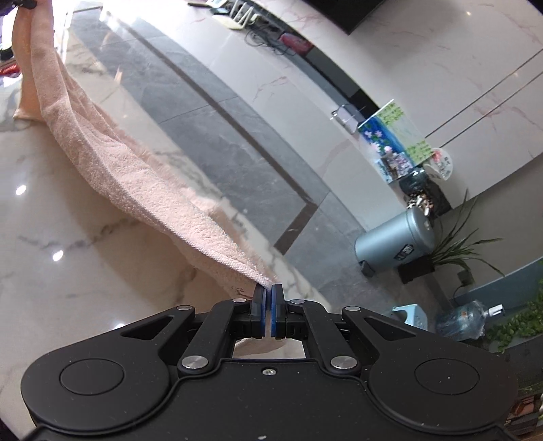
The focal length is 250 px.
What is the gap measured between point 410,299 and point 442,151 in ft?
3.147

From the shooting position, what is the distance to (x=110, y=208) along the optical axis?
1.116 feet

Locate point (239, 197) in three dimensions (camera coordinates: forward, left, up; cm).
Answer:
(103.3, 12.7, 13.1)

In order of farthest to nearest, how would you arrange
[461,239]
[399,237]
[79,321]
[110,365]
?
[461,239] → [399,237] → [79,321] → [110,365]

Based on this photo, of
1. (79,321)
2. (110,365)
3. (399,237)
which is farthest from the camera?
(399,237)

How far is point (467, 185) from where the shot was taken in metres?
1.157

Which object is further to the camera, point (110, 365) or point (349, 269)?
point (349, 269)

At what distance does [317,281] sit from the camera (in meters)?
1.075

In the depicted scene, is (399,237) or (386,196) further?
(386,196)

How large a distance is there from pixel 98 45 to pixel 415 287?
2.584m

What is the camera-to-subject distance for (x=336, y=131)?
1201mm

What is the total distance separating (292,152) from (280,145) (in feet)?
0.250

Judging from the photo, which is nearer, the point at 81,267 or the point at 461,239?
the point at 81,267

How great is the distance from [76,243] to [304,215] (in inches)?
40.11

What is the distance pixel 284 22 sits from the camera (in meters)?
1.142

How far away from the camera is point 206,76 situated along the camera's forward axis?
126.6cm

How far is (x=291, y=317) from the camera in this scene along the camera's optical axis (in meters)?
0.098

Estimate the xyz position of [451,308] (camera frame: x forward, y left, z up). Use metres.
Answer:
(1.645, -1.499, -0.654)

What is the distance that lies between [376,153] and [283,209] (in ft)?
2.147

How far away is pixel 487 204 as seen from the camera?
112.9cm

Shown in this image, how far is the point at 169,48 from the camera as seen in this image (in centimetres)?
121.4

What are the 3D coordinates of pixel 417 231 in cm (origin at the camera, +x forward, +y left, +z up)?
(102.8, -67.4, -0.8)

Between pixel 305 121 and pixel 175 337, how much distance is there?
134.1cm
